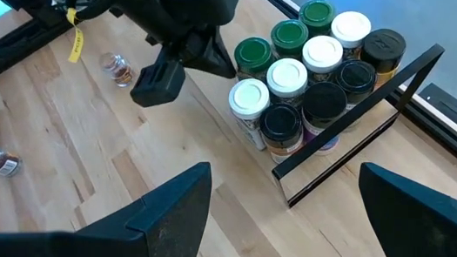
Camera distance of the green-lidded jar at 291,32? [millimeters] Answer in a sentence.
The z-distance from the camera to the green-lidded jar at 291,32 is 333 millimeters.

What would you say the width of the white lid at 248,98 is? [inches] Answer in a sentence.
The breadth of the white lid at 248,98 is about 1.7 inches.

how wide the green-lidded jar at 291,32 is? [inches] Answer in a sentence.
Side to side, the width of the green-lidded jar at 291,32 is about 1.7 inches.

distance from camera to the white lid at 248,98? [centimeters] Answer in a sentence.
From where the picture was taken, the white lid at 248,98 is about 30.5 centimeters away.

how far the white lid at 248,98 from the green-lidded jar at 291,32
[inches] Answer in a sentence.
The green-lidded jar at 291,32 lies at a distance from the white lid at 248,98 of about 3.9 inches.

